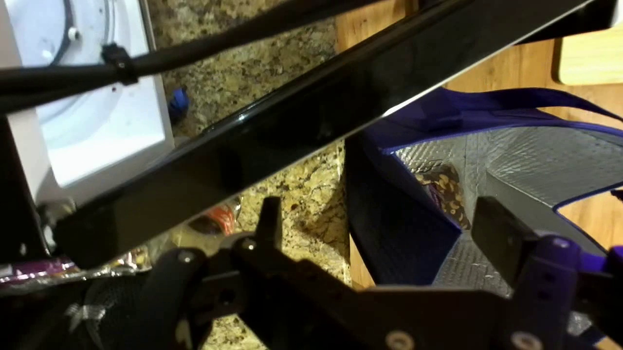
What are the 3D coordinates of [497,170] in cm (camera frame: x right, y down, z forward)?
(31.9, -0.9, 62.1)

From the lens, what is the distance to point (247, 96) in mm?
463

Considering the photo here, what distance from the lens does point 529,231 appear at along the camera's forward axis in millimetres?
129

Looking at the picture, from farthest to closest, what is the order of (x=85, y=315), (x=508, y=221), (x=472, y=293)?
(x=85, y=315), (x=508, y=221), (x=472, y=293)

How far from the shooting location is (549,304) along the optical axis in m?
0.082

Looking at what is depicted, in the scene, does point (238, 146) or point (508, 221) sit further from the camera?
point (238, 146)

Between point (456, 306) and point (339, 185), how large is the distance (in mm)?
402

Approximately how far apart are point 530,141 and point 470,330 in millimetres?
577

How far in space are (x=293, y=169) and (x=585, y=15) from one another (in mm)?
334

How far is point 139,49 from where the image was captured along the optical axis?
1.376 ft

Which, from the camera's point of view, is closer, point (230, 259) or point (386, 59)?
point (230, 259)

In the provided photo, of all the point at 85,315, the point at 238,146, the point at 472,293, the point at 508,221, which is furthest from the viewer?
the point at 85,315

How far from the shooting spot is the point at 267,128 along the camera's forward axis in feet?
0.535

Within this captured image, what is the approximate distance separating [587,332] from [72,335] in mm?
588

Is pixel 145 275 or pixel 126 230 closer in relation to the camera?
pixel 126 230

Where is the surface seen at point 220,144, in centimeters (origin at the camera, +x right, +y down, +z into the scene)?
(-4.3, -1.4, 16.2)

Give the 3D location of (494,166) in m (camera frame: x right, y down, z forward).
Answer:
(0.317, -0.017, 0.629)

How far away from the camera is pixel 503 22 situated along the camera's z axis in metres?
0.168

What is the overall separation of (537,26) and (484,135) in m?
0.508

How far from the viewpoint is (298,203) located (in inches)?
19.39

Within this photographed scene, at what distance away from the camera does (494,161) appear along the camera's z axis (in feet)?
2.063

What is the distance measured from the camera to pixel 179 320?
0.084 m

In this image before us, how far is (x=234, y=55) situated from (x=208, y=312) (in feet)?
1.297
